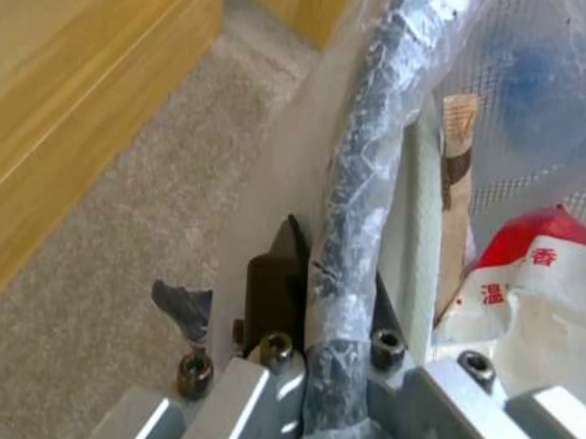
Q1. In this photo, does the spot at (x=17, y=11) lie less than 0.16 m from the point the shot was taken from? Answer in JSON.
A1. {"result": false}

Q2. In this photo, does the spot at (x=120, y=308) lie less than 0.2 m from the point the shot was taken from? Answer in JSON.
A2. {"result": false}

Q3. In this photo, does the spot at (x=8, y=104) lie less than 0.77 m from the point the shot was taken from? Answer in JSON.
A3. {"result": true}

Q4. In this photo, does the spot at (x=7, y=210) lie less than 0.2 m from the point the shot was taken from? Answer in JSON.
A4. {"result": false}

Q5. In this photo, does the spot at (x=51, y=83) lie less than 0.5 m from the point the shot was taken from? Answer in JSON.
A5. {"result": true}

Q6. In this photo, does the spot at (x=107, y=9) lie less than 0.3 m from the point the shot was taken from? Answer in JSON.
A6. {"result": false}

